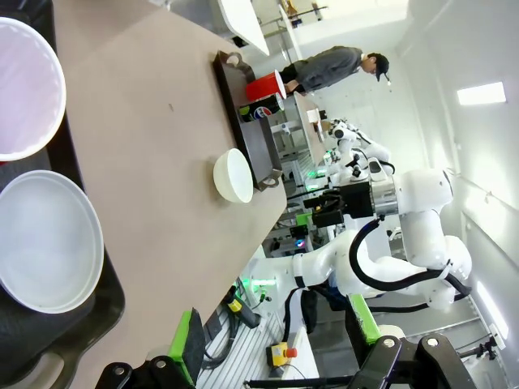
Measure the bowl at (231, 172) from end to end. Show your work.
Actual span ≈ 10.5 cm
Edges: (224, 153), (241, 203)
Span in pixels = sqrt((241 - 224)^2 + (203 - 153)^2) = 53 px
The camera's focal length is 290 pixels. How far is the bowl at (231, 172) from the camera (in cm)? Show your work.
Distance = focal length * actual span / span in pixels = 290 * 10.5 / 53 = 57.5 cm
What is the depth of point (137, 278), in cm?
36.7
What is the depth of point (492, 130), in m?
2.31
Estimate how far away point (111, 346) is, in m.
0.30
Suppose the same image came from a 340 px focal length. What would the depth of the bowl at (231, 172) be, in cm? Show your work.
Distance = focal length * actual span / span in pixels = 340 * 10.5 / 53 = 67.4 cm
